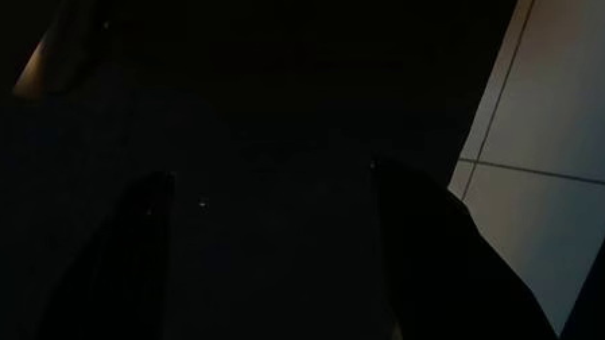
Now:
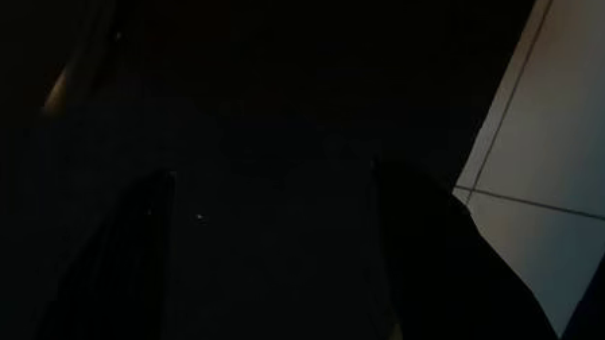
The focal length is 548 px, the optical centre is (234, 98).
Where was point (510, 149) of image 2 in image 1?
[511, 120]
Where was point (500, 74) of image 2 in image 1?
[497, 45]
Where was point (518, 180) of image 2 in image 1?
[521, 151]
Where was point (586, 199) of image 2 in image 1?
[591, 166]
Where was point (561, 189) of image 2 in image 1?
[565, 158]
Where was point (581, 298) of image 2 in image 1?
[590, 267]
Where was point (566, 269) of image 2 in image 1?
[574, 238]
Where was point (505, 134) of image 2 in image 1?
[506, 105]
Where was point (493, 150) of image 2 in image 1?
[494, 122]
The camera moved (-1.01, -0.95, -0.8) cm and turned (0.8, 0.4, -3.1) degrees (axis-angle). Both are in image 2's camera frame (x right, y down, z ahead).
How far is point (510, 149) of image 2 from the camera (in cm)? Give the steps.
Match in image 1: (511, 120)
Lens distortion: small
Without the rotation = (511, 120) rotated by (-0.8, -0.4, 3.1) degrees = (505, 142)
Parallax in y = 142 − 149 = -7 px, too small to triangulate
Estimated depth ≈ 74.5 cm
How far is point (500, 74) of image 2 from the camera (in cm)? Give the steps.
Match in image 1: (497, 45)
Lens distortion: small
Without the rotation = (497, 45) rotated by (-0.8, -0.4, 3.1) degrees = (494, 67)
Parallax in y = 67 − 74 = -7 px, too small to triangulate
Estimated depth ≈ 70.8 cm
